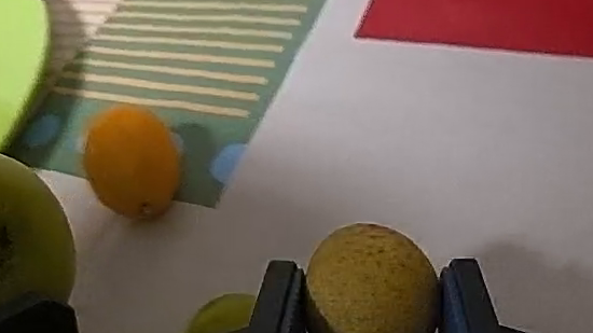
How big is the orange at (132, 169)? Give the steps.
Actual size ≈ 3.5 cm
Endpoints: (132, 106), (132, 217)
Apparent size = 217 − 106 = 111 px
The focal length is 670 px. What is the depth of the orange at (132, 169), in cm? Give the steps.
Depth = focal length × actual size ÷ apparent size = 670 × 3.5 ÷ 111 = 21.1 cm
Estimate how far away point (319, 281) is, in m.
0.115
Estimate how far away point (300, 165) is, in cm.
21.4
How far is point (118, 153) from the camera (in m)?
0.194
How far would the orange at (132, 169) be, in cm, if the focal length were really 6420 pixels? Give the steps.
Depth = focal length × actual size ÷ apparent size = 6420 × 3.5 ÷ 111 = 202.4 cm
